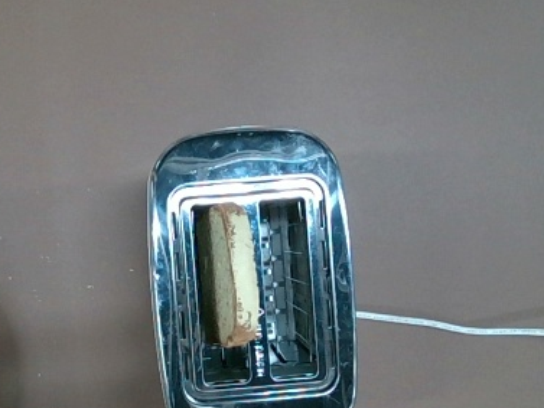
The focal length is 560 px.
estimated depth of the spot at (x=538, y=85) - 65.6 centimetres.
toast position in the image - (x=225, y=276)
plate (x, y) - No plate visible.
